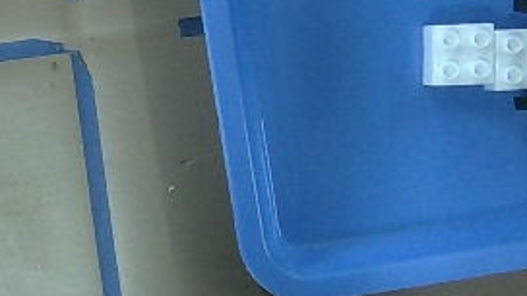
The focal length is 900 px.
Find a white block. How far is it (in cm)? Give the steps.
Position in the image: (460, 59)
Endpoints: (425, 55), (493, 55)
Apparent size = 493 - 425 = 68 px
Physical size ≈ 3.5 cm
Depth = focal length * physical size / apparent size = 900 * 3.5 / 68 = 46.3 cm
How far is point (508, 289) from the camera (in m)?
0.51
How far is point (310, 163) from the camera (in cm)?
50.0
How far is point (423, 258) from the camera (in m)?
0.48
